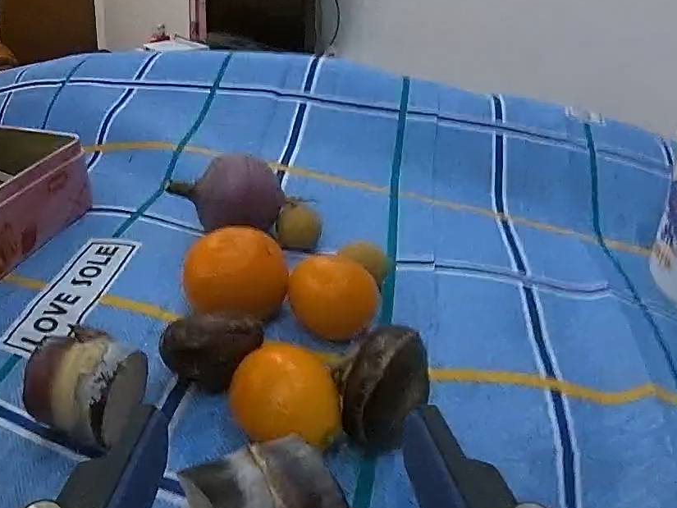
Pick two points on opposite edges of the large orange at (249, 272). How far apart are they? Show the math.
Real span: about 4.5 cm
Edges: (184, 265), (287, 276)
Apparent span = sqrt((287 - 184)^2 + (276 - 265)^2) = 104 px
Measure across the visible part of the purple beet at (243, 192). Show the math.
Real span: about 4.6 cm
Edges: (198, 216), (275, 176)
Apparent span = sqrt((275 - 198)^2 + (216 - 176)^2) = 87 px
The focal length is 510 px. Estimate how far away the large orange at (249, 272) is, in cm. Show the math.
Depth = focal length * real span / apparent span = 510 * 4.5 / 104 = 22.1 cm
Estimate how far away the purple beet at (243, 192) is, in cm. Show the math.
Depth = focal length * real span / apparent span = 510 * 4.6 / 87 = 27.0 cm
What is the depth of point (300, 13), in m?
1.624
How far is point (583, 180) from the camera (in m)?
0.318
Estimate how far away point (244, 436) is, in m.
0.177
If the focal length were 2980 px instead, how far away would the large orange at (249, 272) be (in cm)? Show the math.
Depth = focal length * real span / apparent span = 2980 * 4.5 / 104 = 128.9 cm
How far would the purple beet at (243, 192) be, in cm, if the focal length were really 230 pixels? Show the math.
Depth = focal length * real span / apparent span = 230 * 4.6 / 87 = 12.2 cm
